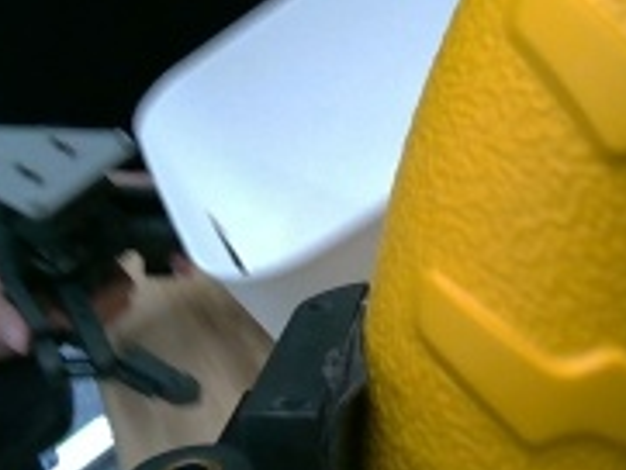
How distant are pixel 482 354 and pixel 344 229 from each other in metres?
0.147

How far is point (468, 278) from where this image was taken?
0.065 metres

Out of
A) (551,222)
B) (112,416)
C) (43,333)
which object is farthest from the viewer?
(112,416)

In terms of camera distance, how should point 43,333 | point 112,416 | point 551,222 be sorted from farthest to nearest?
point 112,416 > point 43,333 > point 551,222

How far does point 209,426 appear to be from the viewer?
1.333 ft

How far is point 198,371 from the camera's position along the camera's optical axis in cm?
44.3

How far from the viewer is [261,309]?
0.229 metres

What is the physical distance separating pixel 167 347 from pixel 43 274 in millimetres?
97

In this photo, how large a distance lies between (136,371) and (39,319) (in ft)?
0.176

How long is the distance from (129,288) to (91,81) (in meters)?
1.012

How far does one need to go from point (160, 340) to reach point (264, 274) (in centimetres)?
28.5

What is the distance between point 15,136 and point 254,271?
0.726ft

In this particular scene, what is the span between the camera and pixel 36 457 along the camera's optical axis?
1.835ft

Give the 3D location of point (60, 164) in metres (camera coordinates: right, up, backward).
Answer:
(-0.118, 0.033, -0.393)

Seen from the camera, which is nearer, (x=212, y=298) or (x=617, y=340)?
(x=617, y=340)

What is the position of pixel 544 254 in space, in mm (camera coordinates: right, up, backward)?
(20, -2, -62)

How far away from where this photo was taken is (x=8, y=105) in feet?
4.396

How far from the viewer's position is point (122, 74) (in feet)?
4.559

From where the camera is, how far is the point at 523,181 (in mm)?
62

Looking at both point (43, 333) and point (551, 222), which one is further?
point (43, 333)

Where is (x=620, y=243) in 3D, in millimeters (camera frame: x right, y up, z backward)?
(26, -1, -60)

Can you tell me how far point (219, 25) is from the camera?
4.624 feet

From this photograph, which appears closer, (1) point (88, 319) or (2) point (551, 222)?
(2) point (551, 222)
